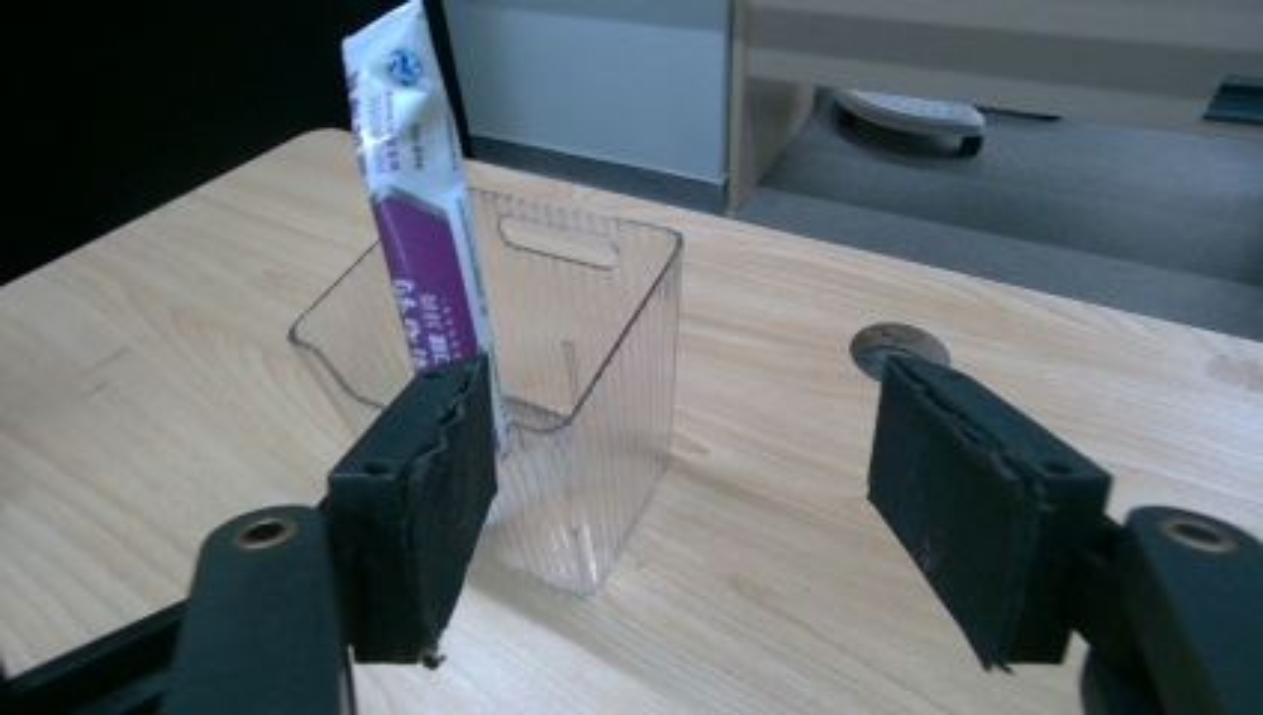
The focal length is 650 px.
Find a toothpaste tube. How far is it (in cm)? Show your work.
Position in the image: (400, 111)
Edges: (369, 196), (462, 175)
Size in the image = sqrt((462 - 369)**2 + (196 - 175)**2) = 95 px
True size ~ 3.5 cm
Distance = focal length * true size / size in the image = 650 * 3.5 / 95 = 23.9 cm
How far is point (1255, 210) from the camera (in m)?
1.447
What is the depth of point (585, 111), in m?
1.583
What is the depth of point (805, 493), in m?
0.280
